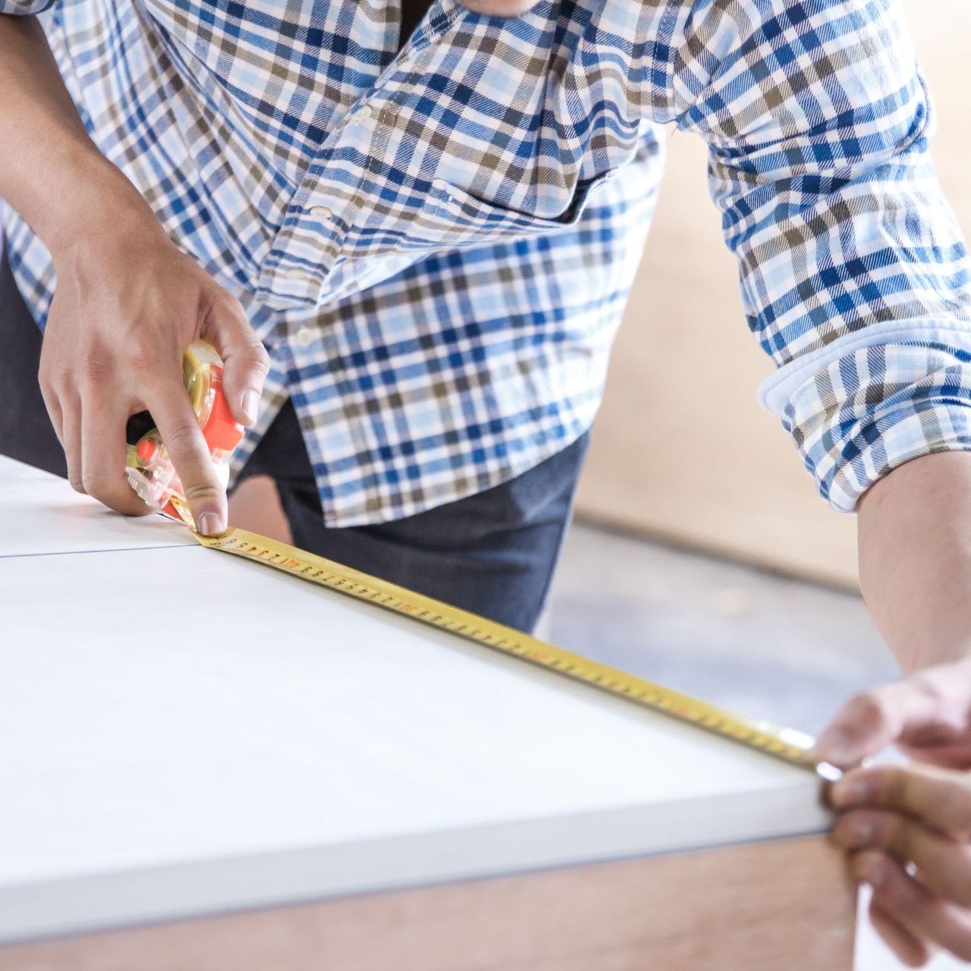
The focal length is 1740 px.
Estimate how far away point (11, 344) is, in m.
1.22
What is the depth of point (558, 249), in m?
1.18
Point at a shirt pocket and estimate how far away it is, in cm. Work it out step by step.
Location: (486, 218)
Edges: (403, 233), (614, 175)
Apparent size = √((614 − 403)² + (233 − 175)²) = 219 px
Physical size ≈ 13.3 cm
Distance = focal length × physical size / apparent size = 1740 × 13.3 / 219 = 105.7 cm
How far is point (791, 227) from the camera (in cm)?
93.9
